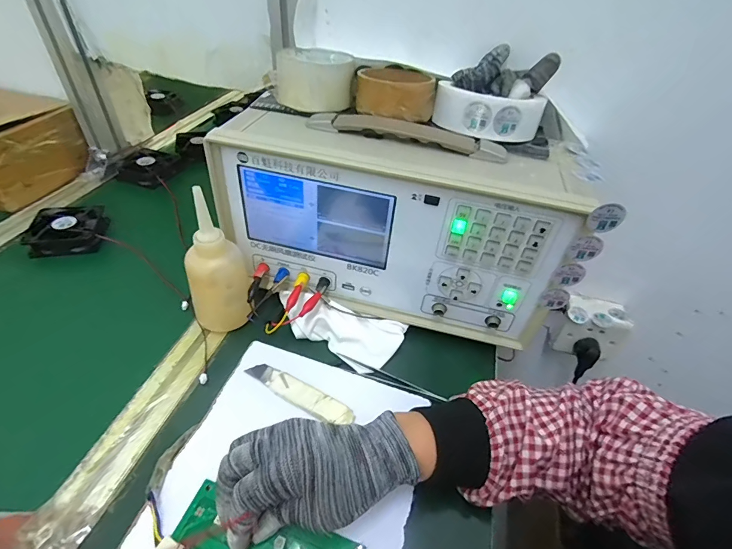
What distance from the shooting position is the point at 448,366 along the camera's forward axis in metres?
0.427

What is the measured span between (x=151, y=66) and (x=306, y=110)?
1.030ft

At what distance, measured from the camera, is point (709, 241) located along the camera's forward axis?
0.479 metres

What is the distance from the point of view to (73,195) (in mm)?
588

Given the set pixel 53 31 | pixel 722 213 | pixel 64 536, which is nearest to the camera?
pixel 64 536

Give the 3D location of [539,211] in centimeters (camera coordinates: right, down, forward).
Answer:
(14.6, -5.3, 32.3)

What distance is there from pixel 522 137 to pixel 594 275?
13.18 inches

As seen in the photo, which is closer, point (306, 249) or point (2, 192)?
point (306, 249)

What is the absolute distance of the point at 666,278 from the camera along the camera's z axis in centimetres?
54.8

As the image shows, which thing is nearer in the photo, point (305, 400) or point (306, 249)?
point (305, 400)

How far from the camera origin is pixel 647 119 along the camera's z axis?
15.00 inches

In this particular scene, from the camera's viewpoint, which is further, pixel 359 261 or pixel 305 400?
pixel 359 261

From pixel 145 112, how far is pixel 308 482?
73.7 centimetres

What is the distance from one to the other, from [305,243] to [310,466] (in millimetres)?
231

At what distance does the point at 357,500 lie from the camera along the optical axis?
0.848ft

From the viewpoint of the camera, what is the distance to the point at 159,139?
76.9 centimetres

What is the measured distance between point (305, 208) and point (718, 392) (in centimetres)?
68.7

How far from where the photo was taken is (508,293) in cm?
38.7

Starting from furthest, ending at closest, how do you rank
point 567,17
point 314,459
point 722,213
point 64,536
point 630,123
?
1. point 722,213
2. point 630,123
3. point 567,17
4. point 64,536
5. point 314,459

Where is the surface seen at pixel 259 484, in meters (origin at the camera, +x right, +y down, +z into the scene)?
(-0.069, 0.136, 0.247)

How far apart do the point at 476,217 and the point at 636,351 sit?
489mm

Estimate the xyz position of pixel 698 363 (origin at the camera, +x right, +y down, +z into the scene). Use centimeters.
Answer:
(51.8, 13.9, 59.5)

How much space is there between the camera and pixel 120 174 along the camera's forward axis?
2.075 ft
